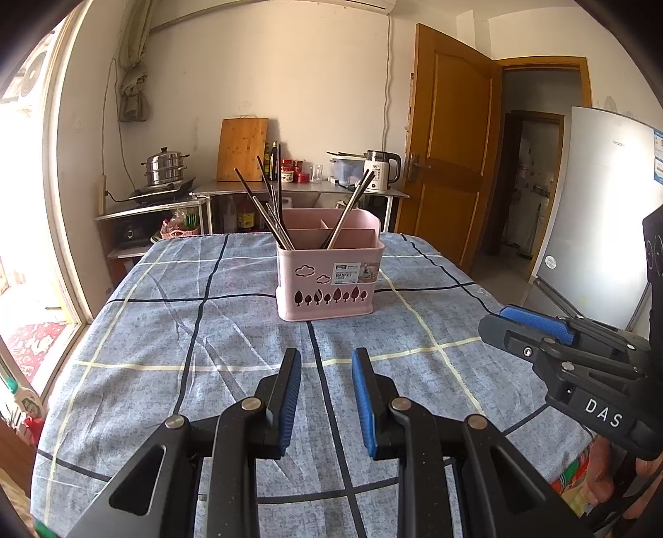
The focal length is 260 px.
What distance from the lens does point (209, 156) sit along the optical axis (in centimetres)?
140.8

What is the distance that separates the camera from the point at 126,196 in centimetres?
124.0

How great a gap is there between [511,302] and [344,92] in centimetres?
219.1

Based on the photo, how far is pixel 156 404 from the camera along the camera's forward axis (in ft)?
0.69

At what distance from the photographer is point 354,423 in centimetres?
23.1

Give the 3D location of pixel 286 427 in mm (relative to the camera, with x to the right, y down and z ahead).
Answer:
(-15, 48, 79)

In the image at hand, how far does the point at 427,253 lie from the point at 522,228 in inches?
136.61

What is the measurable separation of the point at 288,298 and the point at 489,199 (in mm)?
1944

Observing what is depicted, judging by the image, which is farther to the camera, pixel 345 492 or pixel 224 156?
pixel 224 156

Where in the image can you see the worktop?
(207, 331)

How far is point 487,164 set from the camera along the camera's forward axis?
1.44 meters

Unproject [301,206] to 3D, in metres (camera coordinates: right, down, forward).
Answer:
(-0.185, -0.581, 1.699)

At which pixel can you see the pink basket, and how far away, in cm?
(332, 306), 37.8 cm

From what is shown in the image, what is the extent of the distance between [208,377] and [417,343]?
0.28m

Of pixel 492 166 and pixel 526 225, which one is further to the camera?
pixel 526 225

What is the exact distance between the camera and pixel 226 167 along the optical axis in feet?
4.67

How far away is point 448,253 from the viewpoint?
69.88 inches

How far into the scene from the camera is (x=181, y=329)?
31.9 cm

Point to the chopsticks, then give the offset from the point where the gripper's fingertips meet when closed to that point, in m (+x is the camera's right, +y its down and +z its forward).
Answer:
[269,221], offset (-0.074, -0.120, 0.173)

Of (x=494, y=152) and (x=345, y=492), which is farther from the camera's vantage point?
(x=494, y=152)
